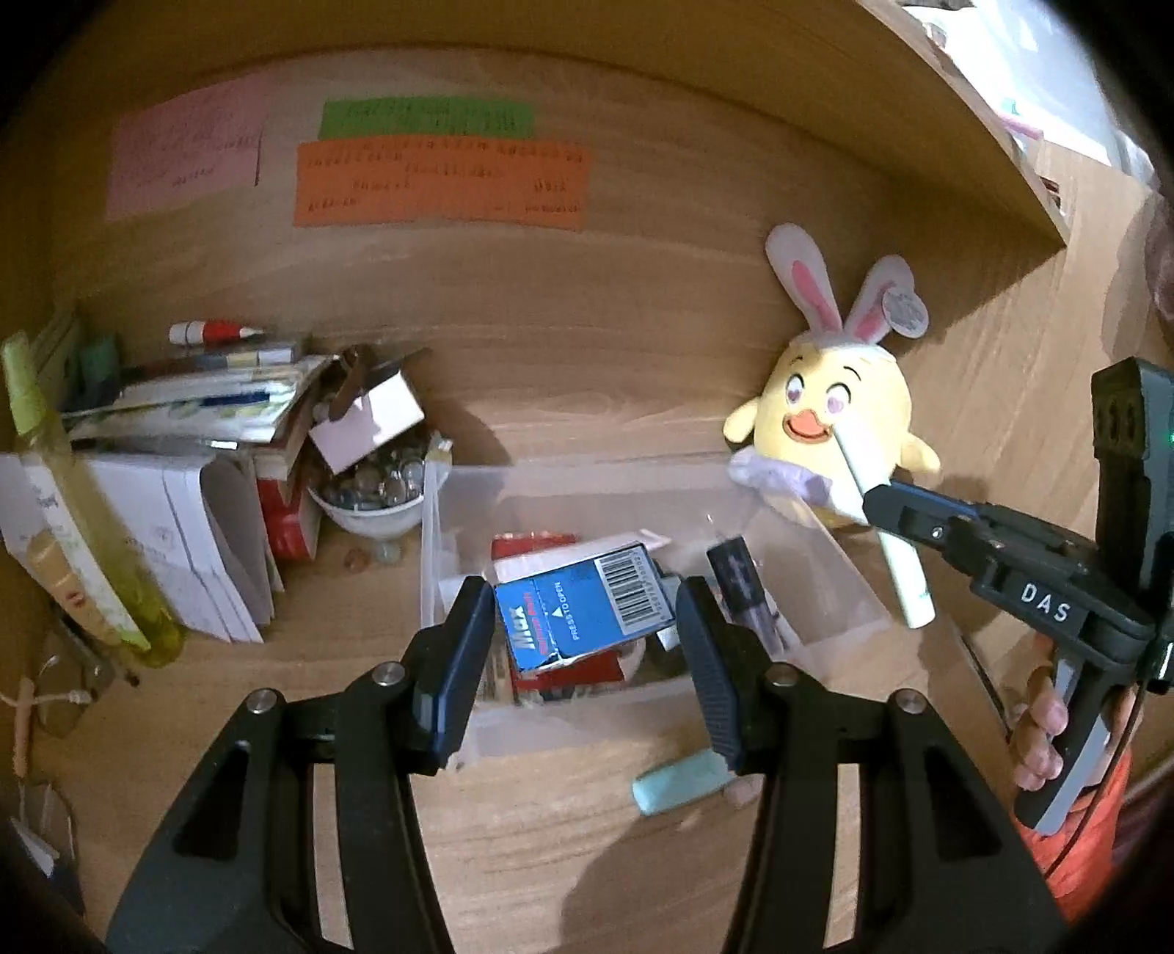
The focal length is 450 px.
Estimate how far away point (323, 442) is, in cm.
24.8
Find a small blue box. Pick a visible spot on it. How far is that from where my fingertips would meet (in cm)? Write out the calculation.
Where the fingertips would meet: pixel (584, 591), depth: about 13.1 cm
Small blue box: pixel (585, 607), depth: about 12.0 cm
Ahead = object depth - fingertip depth = 12.0 - 13.1 = -1.1 cm
Right of the fingertips: about 0.0 cm
Down from the fingertips: about 0.2 cm
Straight-line distance = sqrt(ahead^2 + right^2 + down^2) = sqrt((-1.1)^2 + 0.0^2 + 0.2^2) = 1.1 cm
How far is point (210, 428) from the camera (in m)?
0.167
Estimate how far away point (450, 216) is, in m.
0.263
